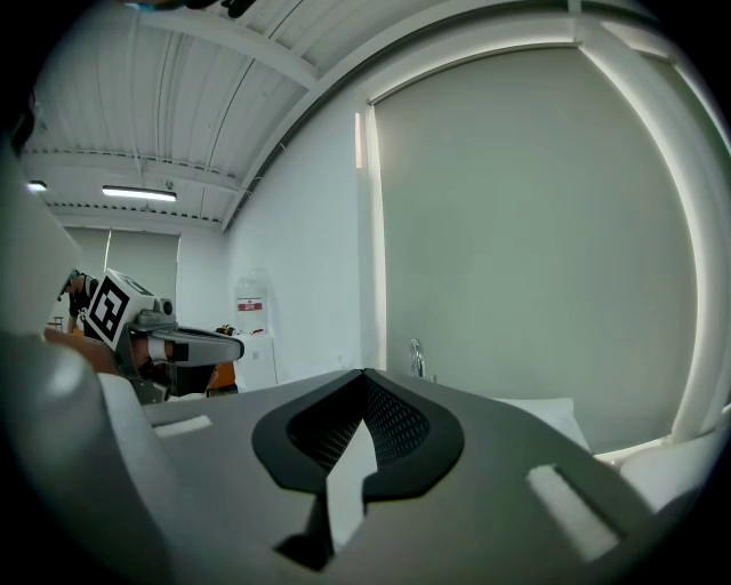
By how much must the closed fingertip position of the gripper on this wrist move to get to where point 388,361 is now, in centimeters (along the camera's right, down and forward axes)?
(11.5, 32.6, 71.3)

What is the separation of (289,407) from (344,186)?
947 millimetres

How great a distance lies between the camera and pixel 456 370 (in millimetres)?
621

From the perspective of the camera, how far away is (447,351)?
65.1cm

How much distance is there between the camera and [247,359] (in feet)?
3.76

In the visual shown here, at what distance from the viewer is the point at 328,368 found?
2.773ft

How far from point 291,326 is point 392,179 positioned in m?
1.09

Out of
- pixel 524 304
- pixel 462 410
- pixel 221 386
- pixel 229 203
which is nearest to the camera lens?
pixel 462 410

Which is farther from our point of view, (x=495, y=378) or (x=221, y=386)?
(x=221, y=386)

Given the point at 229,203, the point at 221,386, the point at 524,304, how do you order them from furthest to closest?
the point at 229,203 > the point at 221,386 > the point at 524,304

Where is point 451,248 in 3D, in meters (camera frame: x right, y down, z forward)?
(0.346, -0.154, 0.658)

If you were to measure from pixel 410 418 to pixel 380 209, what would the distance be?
0.94 metres

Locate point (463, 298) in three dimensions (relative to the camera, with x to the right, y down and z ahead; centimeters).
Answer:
(37.6, 5.0, 62.6)

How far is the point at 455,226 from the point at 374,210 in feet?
1.38

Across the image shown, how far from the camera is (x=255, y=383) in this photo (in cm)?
114.5

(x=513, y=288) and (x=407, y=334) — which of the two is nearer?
(x=513, y=288)

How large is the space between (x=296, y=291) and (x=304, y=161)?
1000 mm

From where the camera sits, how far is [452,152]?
635 millimetres

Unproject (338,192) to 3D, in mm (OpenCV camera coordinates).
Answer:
(-151, -495, 841)

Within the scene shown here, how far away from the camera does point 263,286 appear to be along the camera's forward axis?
52.82 inches

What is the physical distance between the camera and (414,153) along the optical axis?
0.76 metres

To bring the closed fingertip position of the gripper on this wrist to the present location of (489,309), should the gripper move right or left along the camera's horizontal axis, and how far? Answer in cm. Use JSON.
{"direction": "right", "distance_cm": 46.3}

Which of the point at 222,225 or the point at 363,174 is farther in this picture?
the point at 222,225

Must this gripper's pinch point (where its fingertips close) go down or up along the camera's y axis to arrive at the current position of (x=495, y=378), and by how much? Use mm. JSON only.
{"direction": "down", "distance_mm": 304}

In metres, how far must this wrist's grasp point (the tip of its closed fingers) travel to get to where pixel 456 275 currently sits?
0.66

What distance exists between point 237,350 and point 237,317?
4.689 ft

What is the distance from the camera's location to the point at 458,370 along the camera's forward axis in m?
0.62
